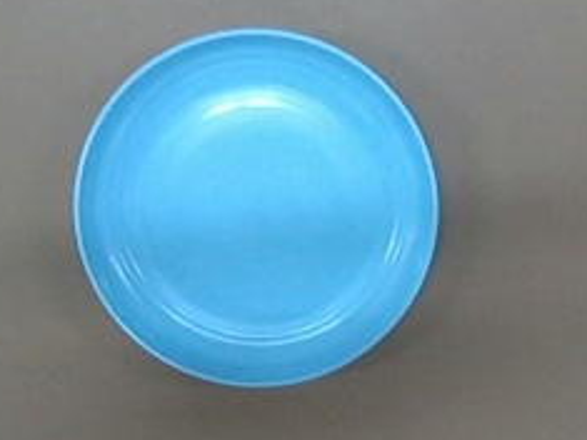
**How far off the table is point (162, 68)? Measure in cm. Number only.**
2.0

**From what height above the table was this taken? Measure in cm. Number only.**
54.4

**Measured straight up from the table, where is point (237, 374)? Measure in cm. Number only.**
2.3

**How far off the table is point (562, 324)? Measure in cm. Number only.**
0.0

